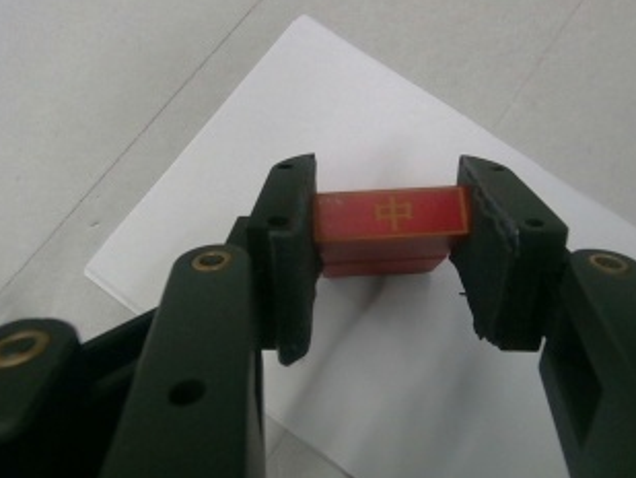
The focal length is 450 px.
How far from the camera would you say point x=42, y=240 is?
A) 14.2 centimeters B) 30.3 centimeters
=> A)
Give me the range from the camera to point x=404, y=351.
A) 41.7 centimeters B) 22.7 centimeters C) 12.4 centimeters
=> C)
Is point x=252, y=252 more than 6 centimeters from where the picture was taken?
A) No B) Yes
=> B)
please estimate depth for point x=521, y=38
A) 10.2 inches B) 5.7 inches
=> B)
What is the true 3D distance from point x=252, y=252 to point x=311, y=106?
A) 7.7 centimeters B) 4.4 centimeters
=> A)
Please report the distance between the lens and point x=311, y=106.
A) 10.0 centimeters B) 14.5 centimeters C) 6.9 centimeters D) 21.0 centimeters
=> B)
